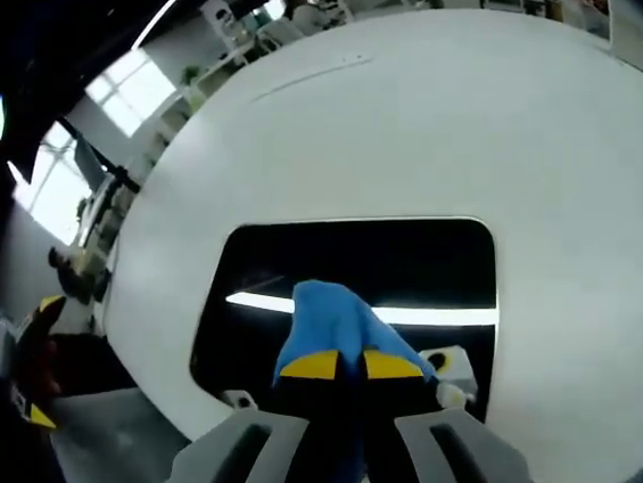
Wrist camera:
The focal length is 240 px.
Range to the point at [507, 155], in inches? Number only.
5.8

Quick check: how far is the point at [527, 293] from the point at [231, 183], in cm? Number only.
33.3

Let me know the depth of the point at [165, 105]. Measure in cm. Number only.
366.8

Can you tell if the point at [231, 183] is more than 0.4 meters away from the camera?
No

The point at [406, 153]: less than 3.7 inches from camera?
No

